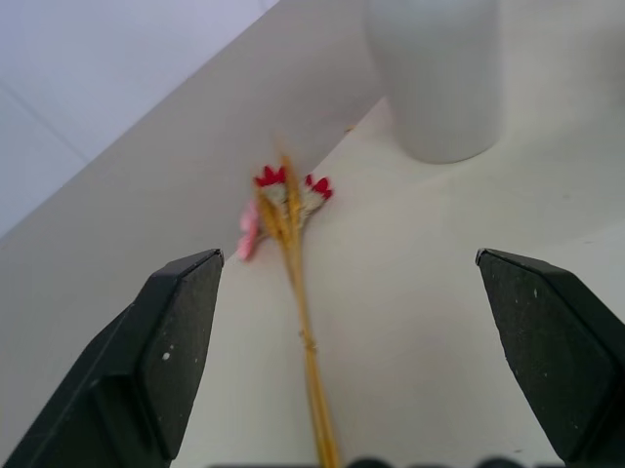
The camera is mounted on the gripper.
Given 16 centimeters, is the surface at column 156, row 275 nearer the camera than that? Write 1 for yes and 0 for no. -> 1
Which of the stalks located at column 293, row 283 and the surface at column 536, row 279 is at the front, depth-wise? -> the surface at column 536, row 279
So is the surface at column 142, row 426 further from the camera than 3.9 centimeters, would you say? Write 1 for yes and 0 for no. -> 1
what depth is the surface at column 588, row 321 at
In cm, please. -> about 6.5 centimeters
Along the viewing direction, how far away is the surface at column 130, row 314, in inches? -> about 2.7 inches
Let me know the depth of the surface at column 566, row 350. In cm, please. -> about 6.9 centimeters
